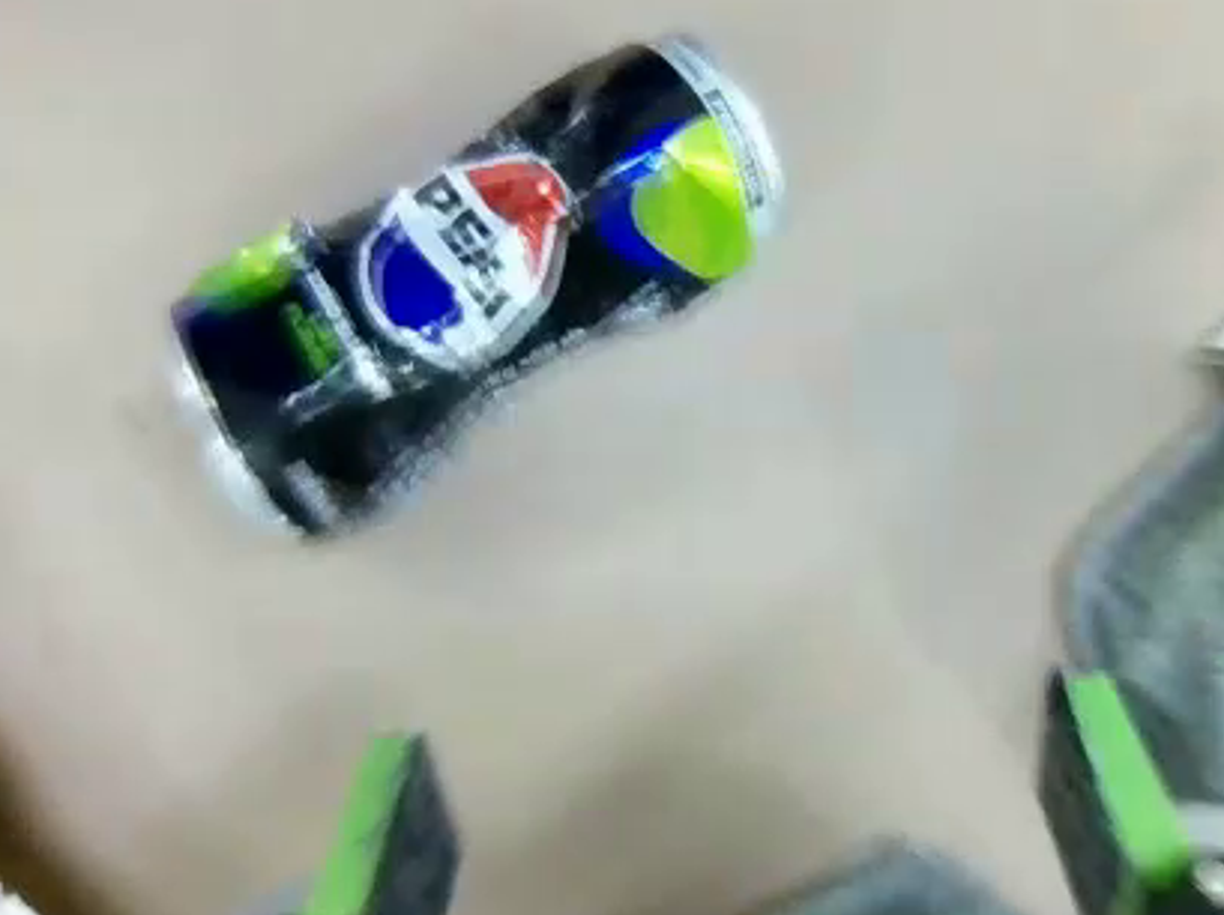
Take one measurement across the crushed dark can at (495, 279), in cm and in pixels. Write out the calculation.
Real span ≈ 13.0 cm
Edge pixels: (204, 438), (764, 133)
Span in the image = √((764 − 204)² + (438 − 133)²) = 638 px
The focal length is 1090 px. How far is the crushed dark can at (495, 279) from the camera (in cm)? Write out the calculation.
Depth = focal length × real span ÷ span in the image = 1090 × 13.0 ÷ 638 = 22.2 cm
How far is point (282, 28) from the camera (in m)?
0.254
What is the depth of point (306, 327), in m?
0.205
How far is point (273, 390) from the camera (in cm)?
20.0
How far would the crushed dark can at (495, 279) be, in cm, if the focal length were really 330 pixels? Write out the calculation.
Depth = focal length × real span ÷ span in the image = 330 × 13.0 ÷ 638 = 6.7 cm
